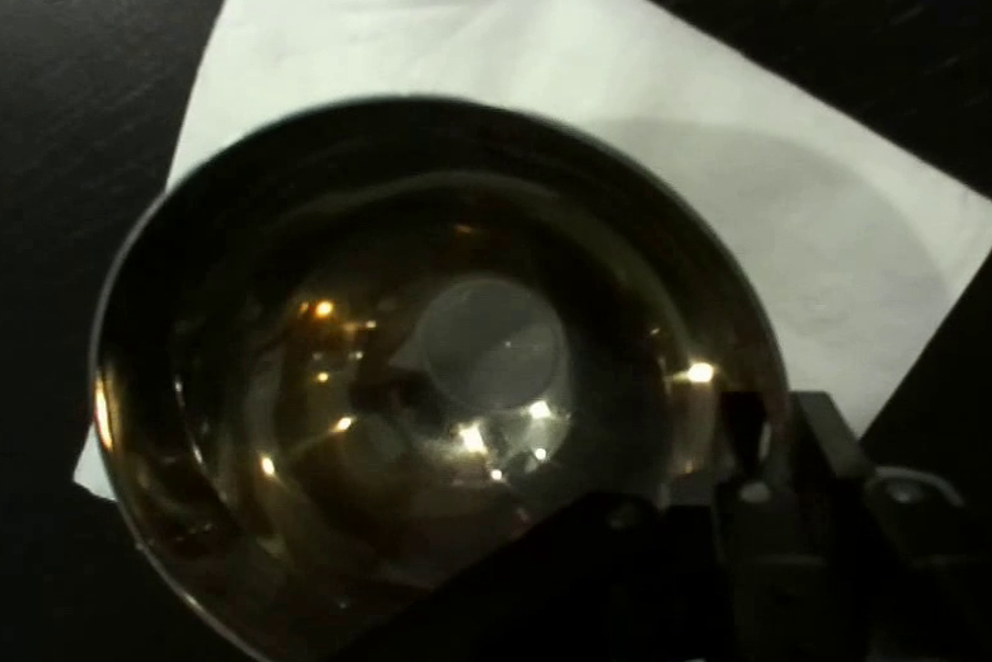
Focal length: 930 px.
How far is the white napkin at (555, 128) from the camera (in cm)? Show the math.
Physical span ~ 17.0 cm
Endpoints: (223, 11), (973, 276)
Span in pixels = sqrt((973 - 223)**2 + (276 - 11)**2) = 795 px
Distance from the camera = focal length * physical span / span in pixels = 930 * 17.0 / 795 = 19.9 cm
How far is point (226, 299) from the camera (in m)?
0.17
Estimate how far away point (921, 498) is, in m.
0.13
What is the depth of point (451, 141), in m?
0.15
